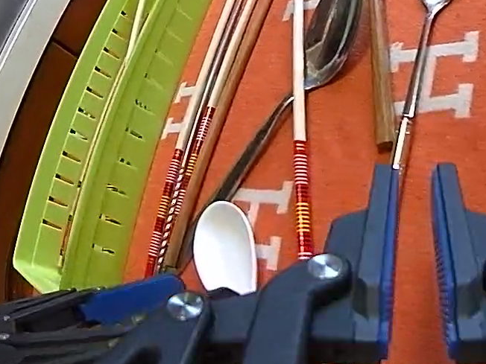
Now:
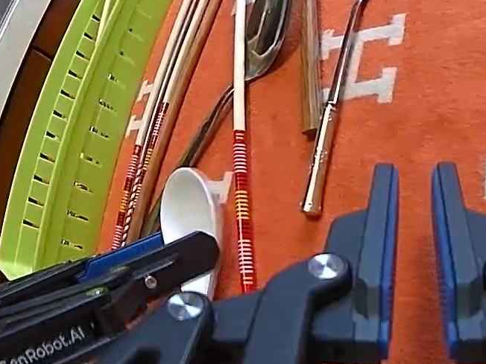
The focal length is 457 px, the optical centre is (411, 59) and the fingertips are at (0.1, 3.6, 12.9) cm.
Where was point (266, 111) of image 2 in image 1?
[331, 121]
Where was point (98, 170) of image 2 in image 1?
[132, 172]
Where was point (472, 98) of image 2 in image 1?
out of view
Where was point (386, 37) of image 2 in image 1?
[460, 54]
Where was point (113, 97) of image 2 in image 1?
[149, 97]
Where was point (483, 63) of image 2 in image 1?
out of view
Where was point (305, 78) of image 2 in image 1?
[376, 90]
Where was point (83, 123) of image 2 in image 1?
[118, 124]
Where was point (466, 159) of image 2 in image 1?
out of view
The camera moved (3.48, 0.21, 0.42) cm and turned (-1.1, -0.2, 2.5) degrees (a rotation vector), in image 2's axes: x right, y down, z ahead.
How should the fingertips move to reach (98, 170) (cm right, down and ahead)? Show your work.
In image 1: (132, 172)
Lens distortion: too large to triangulate
Depth ≈ 25.5 cm
Right of the camera ≈ -21.6 cm
Down from the camera ≈ 7.6 cm
From the fingertips = (right, down, depth) − fingertips = (-21.6, 7.6, 25.5) − (0.1, 3.6, 12.9) = (-21.7, 4.0, 12.6) cm
Between the fingers? no
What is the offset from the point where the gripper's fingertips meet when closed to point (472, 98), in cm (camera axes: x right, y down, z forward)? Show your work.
In image 1: out of view, so can't triangulate
Depth ≈ 17.1 cm
Right of the camera = (x − centre x) × depth ÷ focal length = (472 − 411) × 17.1 ÷ 457 = 2.3 cm
Down from the camera = (y − centre y) × depth ÷ focal length = (98 − 59) × 17.1 ÷ 457 = 1.5 cm
From the fingertips = (right, down, depth) − fingertips = (2.3, 1.5, 17.1) − (0.1, 3.6, 12.9) = (2.2, -2.1, 4.2) cm
Between the fingers? no
